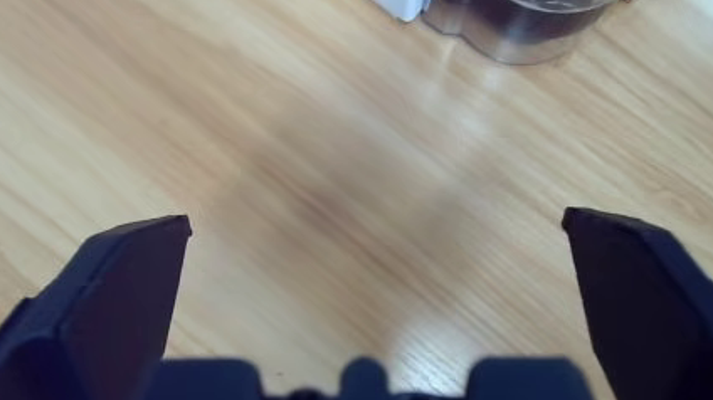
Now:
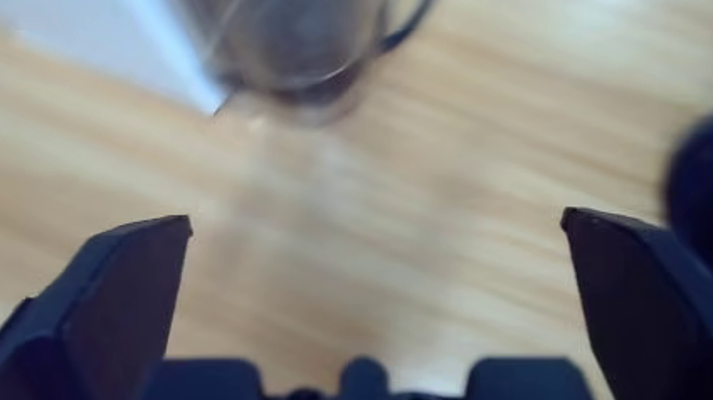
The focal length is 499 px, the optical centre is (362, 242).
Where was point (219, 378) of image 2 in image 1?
on the gripper
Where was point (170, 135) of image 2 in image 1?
[353, 32]
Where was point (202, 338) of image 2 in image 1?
[338, 258]
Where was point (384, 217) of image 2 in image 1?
[560, 183]
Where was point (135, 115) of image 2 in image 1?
out of view
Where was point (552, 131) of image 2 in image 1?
out of view
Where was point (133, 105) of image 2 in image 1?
out of view
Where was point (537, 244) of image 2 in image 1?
out of view
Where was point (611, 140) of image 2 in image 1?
out of view
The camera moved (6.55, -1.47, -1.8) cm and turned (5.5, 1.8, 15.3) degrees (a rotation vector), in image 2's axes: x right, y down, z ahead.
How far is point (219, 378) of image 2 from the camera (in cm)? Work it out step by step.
Same point in image 1: it moves with the camera, so can't triangulate
Estimated depth: about 5.6 cm
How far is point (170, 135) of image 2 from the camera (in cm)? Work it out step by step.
Same point in image 1: (353, 32)
Lens distortion: small
Corrected for the turn = (353, 32) rotated by (-5.5, -1.8, -15.3) degrees = (291, 97)
Disparity in x = 291 - 170 = 121 px
Pixels from centre = 291 - 362 = -71 px
Depth = (focal length * move right - pixels from centre * move ahead) / disparity = (499 * 6.55 - (-71) * (-1.8)) / 121 = (3268.45 - 127.8) / 121 = 3140.65 / 121 = 26.0 cm
